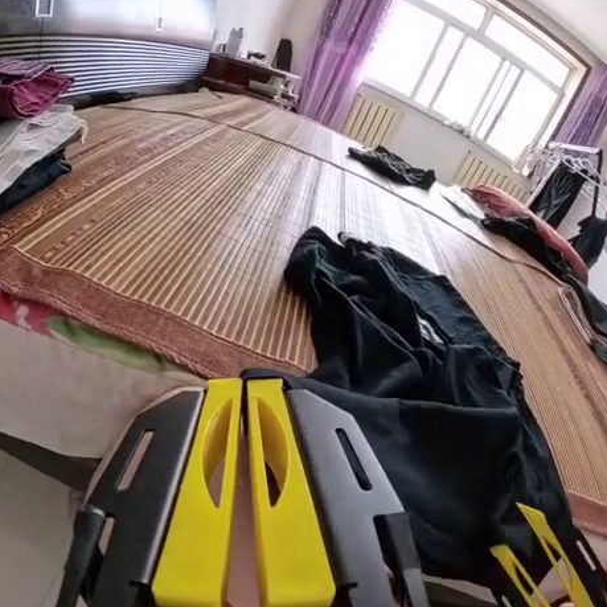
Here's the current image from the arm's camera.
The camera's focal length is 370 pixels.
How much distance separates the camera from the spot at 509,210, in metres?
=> 2.009 m
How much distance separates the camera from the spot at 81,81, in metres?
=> 1.152 m
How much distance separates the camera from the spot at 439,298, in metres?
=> 0.857 m
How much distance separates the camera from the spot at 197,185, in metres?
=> 0.816 m
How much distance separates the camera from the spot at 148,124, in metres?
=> 1.127 m
